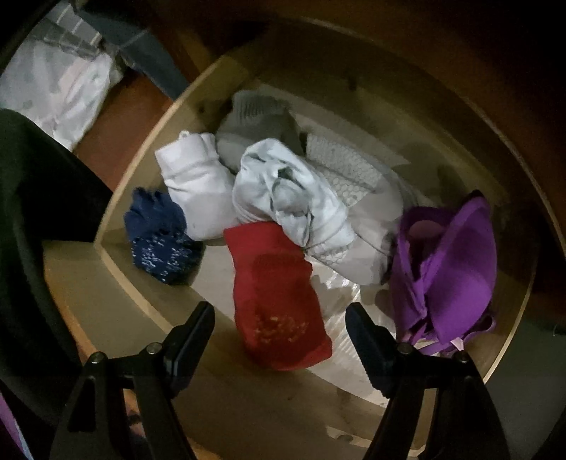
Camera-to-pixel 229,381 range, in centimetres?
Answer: 13
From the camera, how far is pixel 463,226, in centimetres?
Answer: 10
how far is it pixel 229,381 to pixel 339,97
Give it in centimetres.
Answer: 28
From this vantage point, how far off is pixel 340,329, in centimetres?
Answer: 18
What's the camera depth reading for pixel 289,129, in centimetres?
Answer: 18
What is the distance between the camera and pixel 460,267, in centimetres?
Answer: 10
